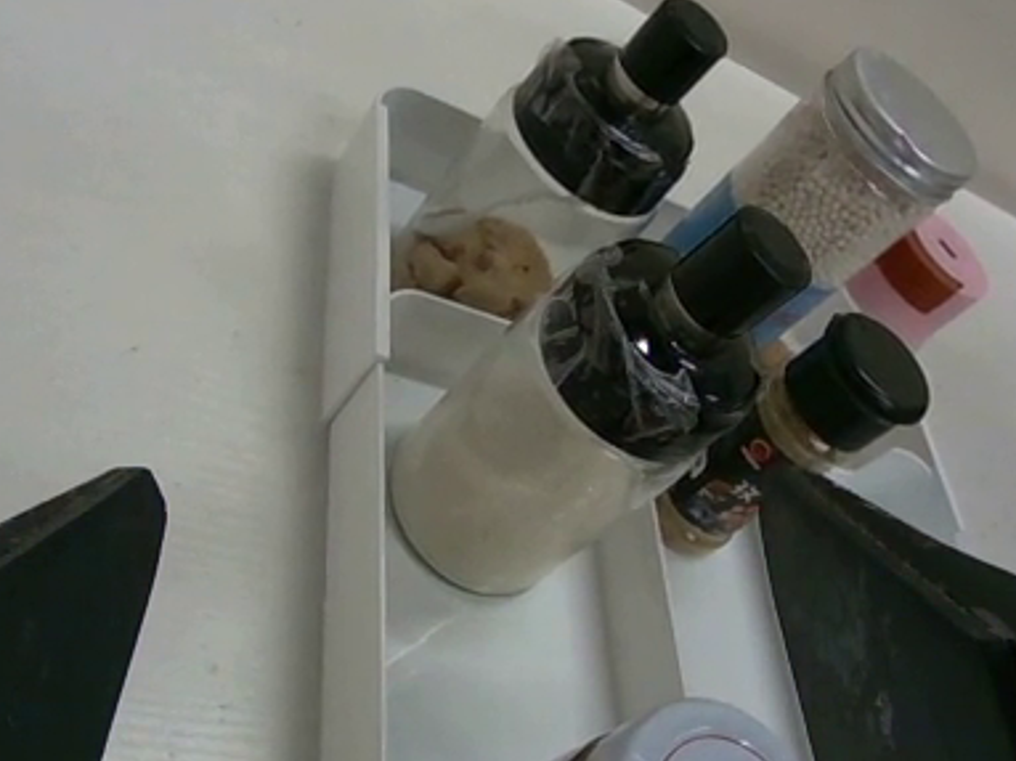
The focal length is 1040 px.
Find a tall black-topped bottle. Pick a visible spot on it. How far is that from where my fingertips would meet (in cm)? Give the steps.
Where the fingertips would meet: at (456, 493), depth ≈ 14.9 cm
Tall black-topped bottle: at (582, 149), depth ≈ 31.4 cm
Forward = object depth - fingertip depth = 31.4 - 14.9 = 16.5 cm
Right of the fingertips ≈ 3.3 cm
Down from the fingertips ≈ -8.6 cm
Total distance = √(forward² + right² + down²) = √(16.5² + 3.3² + (-8.6)²) = 18.9 cm
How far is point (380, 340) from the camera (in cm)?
30.8
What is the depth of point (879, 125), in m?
0.324
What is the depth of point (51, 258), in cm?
31.6
